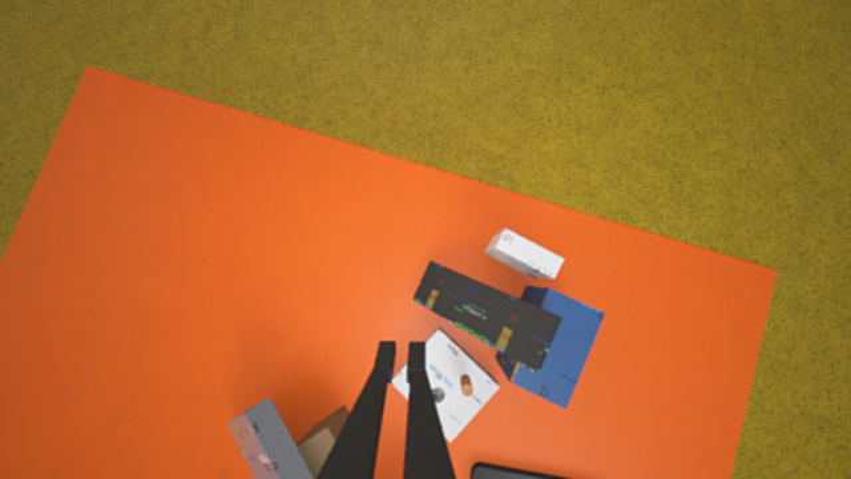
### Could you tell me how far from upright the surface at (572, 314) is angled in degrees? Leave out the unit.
90

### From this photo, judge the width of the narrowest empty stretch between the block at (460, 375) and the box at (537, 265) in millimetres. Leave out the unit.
92

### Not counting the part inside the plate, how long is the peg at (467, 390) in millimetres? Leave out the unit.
30

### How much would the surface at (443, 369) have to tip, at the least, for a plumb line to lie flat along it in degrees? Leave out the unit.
90

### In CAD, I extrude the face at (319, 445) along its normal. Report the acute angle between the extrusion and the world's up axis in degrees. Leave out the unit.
0

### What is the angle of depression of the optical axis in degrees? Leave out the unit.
83

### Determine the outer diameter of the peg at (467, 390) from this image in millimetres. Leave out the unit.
11

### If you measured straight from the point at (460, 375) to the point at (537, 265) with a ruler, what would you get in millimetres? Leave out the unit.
136

